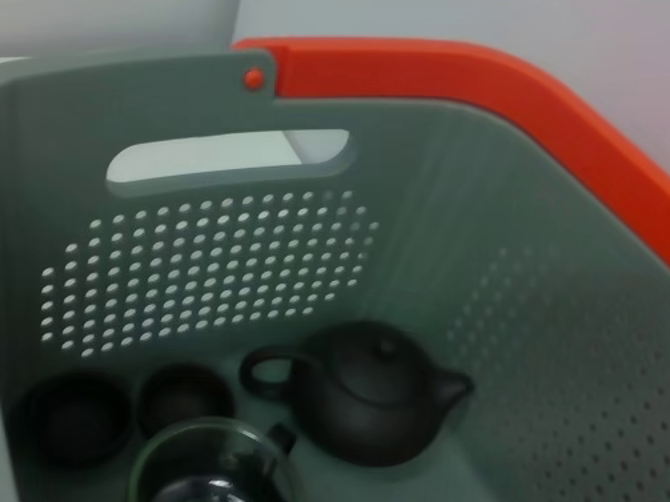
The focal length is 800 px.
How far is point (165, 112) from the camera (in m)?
0.307
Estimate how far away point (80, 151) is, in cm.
30.2
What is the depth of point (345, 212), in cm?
39.2
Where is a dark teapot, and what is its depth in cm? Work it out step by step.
Location: (369, 398)
Endpoints: (313, 439), (391, 326)
Size in the image = √((391 - 313)² + (439 - 326)²) = 137 px
Real size ≈ 7.0 cm
Depth = focal length × real size / size in the image = 800 × 7.0 / 137 = 40.9 cm
